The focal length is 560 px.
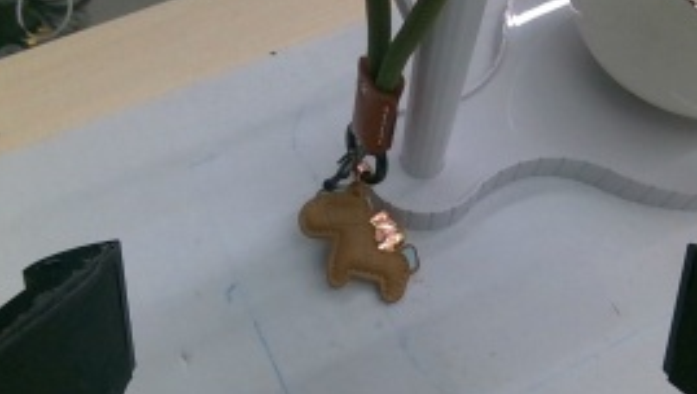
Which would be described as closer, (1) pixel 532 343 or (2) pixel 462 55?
(2) pixel 462 55

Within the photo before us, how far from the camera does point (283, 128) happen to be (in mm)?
285

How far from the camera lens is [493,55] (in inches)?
11.48

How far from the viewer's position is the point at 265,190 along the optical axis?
26.9 centimetres

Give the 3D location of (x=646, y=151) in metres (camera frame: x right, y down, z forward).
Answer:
(0.138, -0.021, 0.264)

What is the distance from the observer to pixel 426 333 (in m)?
0.239

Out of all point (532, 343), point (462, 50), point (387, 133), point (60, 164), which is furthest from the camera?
point (60, 164)

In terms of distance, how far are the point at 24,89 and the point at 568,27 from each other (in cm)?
30.0

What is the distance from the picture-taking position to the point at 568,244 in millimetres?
257

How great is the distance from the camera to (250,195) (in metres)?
0.268

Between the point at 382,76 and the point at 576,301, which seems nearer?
the point at 382,76

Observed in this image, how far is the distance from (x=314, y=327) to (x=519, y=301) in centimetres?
9.0

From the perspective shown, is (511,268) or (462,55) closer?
(462,55)

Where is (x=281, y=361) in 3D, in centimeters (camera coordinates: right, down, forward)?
(-2.8, 7.0, 23.3)

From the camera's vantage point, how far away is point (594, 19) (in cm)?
24.4

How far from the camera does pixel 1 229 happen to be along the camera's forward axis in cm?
26.0

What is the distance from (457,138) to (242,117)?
0.353 feet

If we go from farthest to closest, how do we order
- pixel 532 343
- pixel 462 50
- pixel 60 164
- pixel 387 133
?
pixel 60 164, pixel 532 343, pixel 387 133, pixel 462 50

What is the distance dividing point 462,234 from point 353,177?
5.7cm

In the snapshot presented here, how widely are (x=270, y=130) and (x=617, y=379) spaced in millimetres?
194

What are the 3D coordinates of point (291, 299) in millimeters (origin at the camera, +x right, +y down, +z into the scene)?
(-25, 45, 245)

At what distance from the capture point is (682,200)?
260 mm
